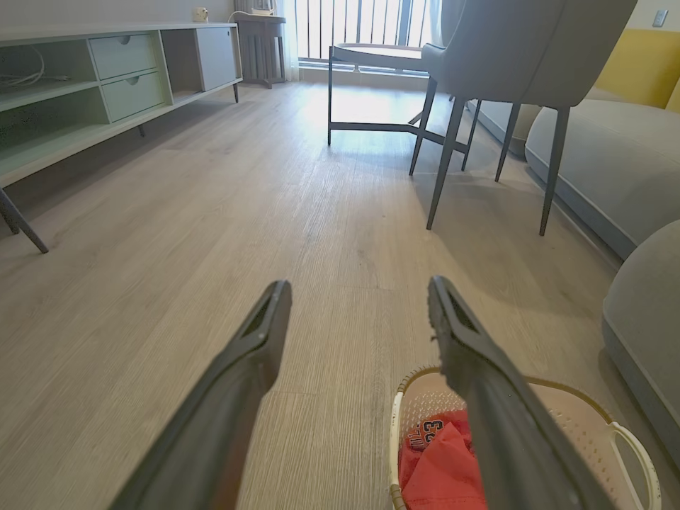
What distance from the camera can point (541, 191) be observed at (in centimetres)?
141.4

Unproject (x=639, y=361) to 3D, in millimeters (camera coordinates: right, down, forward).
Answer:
(510, 183, 541)

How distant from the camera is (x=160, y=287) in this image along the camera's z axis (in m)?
0.895

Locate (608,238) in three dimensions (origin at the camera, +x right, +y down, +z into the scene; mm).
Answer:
(850, -52, 1013)

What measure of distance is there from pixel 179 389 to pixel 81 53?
1.295 meters

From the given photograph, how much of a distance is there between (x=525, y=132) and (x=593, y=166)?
652 mm

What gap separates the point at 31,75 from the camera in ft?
4.106

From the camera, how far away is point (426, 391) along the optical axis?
51.7cm

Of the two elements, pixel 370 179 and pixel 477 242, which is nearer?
pixel 477 242

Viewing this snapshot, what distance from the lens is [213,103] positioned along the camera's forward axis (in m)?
2.488

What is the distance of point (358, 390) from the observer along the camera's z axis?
2.143 ft

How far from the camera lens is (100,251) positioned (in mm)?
1020

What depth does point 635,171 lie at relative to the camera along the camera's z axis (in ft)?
2.994

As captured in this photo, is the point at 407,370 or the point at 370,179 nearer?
the point at 407,370

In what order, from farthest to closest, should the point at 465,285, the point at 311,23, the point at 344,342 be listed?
the point at 311,23 → the point at 465,285 → the point at 344,342

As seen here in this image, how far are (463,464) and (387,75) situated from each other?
11.140ft

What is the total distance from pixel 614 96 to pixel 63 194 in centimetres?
253.4

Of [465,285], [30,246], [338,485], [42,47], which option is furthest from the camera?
[42,47]

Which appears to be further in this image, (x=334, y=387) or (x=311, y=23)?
(x=311, y=23)

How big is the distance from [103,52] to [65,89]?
0.693 feet

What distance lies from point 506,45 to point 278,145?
121.0 cm

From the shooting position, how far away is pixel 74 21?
149.2cm

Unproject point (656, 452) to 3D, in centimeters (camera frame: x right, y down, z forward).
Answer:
(53.7, 33.8, 53.1)
